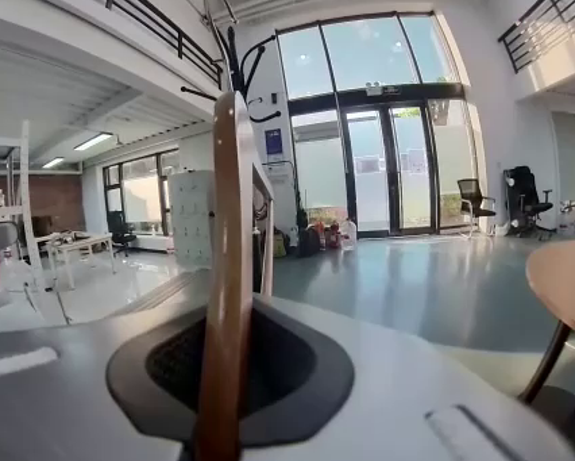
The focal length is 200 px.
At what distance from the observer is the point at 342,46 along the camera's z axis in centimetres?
300.7

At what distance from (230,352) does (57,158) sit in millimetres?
5680

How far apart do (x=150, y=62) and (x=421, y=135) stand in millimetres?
4340

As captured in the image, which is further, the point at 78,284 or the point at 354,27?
the point at 354,27

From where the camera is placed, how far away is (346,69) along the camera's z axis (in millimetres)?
3121

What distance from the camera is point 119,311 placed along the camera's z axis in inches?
76.60

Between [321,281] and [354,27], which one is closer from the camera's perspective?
[321,281]

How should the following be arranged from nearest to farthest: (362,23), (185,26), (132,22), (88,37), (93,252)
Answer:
(88,37) → (132,22) → (185,26) → (362,23) → (93,252)

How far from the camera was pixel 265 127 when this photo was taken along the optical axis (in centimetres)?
336.0

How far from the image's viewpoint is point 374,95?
125.42 inches

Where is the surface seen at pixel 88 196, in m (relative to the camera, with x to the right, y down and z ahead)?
(-5.169, -0.693, 3.745)

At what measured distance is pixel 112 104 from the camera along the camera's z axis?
1769 mm

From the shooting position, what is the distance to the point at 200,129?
3.440 m

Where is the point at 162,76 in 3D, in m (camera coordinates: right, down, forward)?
(-1.297, -1.647, 1.532)

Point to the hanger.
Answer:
(224,261)

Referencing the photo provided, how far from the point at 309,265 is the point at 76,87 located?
154.67 inches

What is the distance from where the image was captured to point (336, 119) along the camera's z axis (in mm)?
3390

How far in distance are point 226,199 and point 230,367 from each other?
2.84 inches
